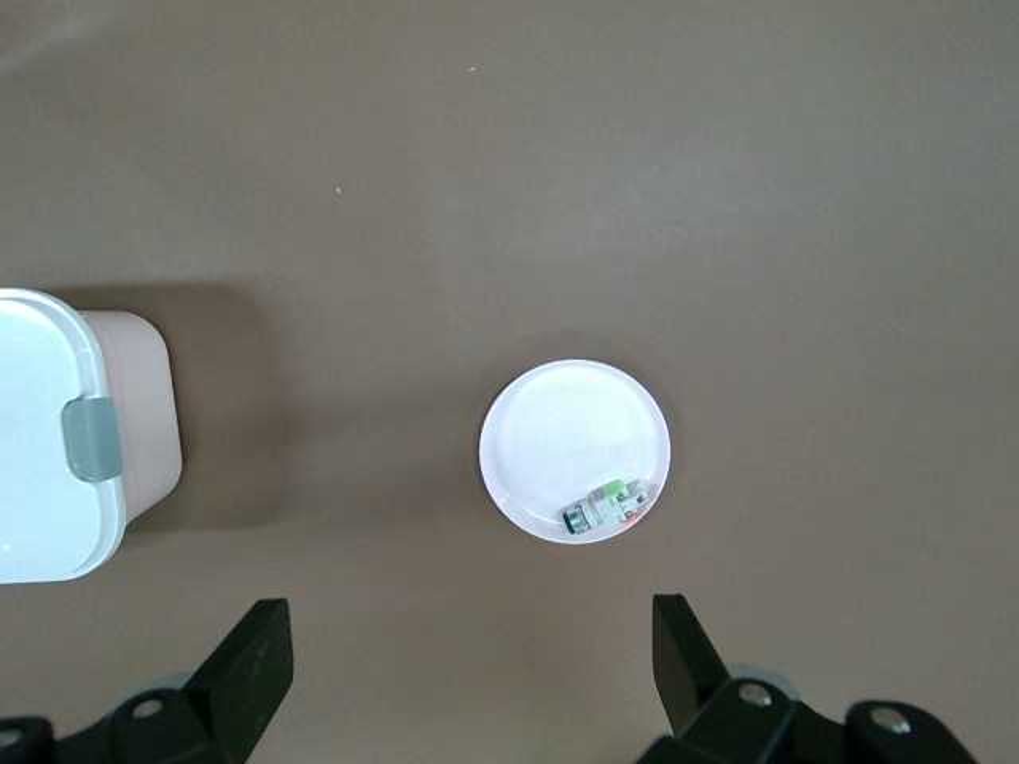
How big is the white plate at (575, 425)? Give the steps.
Real size ≈ 18.5 cm
Opposite edges: (480, 452), (669, 452)
Apparent size = 669 − 480 = 189 px
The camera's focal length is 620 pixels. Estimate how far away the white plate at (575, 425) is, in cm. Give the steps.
Depth = focal length × real size / apparent size = 620 × 18.5 / 189 = 60.7 cm
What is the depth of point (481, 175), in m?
0.58
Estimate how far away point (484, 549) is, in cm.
63.6
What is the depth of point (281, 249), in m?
0.60
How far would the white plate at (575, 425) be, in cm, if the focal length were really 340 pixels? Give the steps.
Depth = focal length × real size / apparent size = 340 × 18.5 / 189 = 33.3 cm
